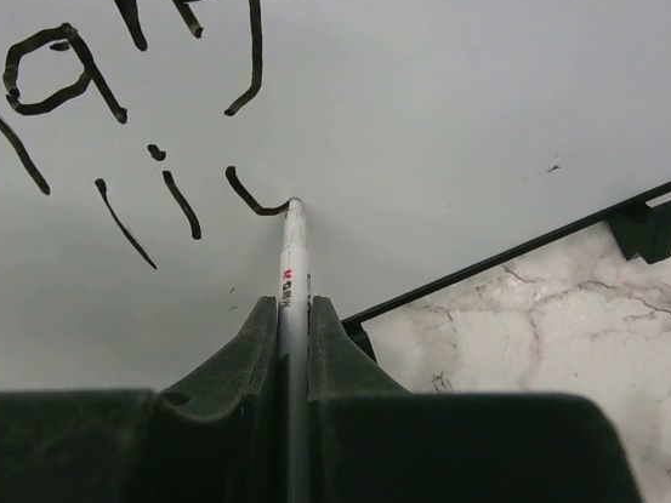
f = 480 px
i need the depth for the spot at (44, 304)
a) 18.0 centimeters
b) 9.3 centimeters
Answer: a
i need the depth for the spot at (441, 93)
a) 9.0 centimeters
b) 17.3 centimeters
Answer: b
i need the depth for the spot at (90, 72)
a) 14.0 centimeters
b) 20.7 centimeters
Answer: a
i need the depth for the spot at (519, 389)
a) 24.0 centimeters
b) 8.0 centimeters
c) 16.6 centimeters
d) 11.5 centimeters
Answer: a
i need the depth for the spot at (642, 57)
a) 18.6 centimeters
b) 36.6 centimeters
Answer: a
